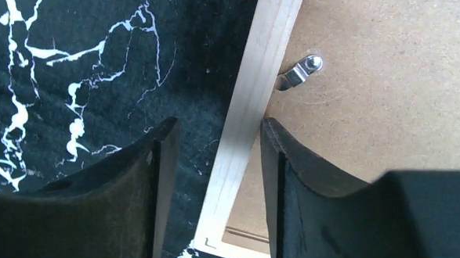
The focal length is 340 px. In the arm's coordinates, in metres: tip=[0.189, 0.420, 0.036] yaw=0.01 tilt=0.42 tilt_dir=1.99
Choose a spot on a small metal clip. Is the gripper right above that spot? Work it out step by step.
Small metal clip: pixel (309, 65)
Going straight down, the gripper lands at: (225, 102)
Offset right in the image ≈ 0.037 m
Offset up in the image ≈ 0.027 m
Image right, in the arm's axes = (cos(yaw), sin(yaw)) = (cos(0.01), sin(0.01)) = (1.000, 0.010)
Image up, in the arm's axes = (-sin(yaw), cos(yaw)) = (-0.010, 1.000)
Move = offset right · image right + offset up · image up = 0.037 · (1.000, 0.010) + 0.027 · (-0.010, 1.000) = (0.037, 0.027) m
New position = tip + move = (0.189, 0.420) + (0.037, 0.027) = (0.226, 0.447) m
Distance to move = √(0.037² + 0.027²) = 0.046 m
Lined up (within 0.02 m)? 0.046 ≥ 0.02, so no
